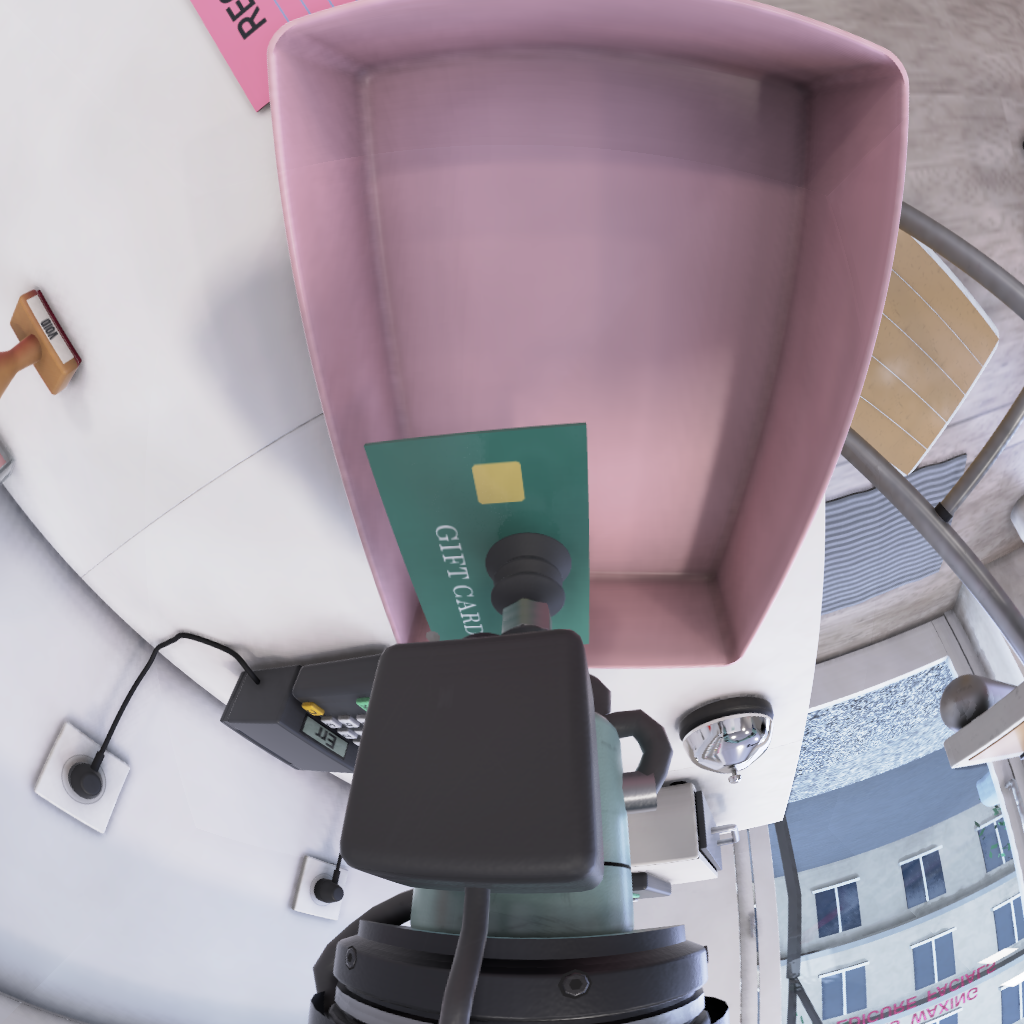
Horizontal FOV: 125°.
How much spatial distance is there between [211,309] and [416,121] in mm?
120

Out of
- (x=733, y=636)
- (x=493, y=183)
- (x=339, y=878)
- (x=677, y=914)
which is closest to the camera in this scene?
(x=493, y=183)

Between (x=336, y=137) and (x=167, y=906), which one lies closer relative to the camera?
(x=336, y=137)

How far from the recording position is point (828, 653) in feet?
5.597

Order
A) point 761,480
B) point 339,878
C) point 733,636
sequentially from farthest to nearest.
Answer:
1. point 339,878
2. point 733,636
3. point 761,480

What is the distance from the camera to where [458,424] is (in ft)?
0.630

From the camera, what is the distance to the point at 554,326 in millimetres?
162

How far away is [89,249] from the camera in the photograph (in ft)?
0.458

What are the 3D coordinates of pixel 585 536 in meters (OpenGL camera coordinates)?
(0.020, -0.007, -0.127)

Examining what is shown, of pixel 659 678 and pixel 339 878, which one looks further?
pixel 339 878

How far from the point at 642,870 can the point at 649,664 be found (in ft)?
1.429

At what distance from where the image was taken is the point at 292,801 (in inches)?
19.30

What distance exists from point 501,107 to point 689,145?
0.063 m

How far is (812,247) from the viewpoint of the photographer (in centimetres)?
11.8

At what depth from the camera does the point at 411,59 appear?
0.099 metres

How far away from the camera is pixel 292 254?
9.9cm

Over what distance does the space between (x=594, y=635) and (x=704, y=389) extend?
0.396 ft

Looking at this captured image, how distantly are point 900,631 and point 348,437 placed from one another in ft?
7.970

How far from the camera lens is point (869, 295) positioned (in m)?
0.093

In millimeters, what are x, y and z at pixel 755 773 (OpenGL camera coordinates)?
(295, -317, -452)

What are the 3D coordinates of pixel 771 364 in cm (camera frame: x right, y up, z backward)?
(10.3, 5.8, -15.9)

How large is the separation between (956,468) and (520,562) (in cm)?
174.8

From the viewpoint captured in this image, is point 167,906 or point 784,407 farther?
point 167,906
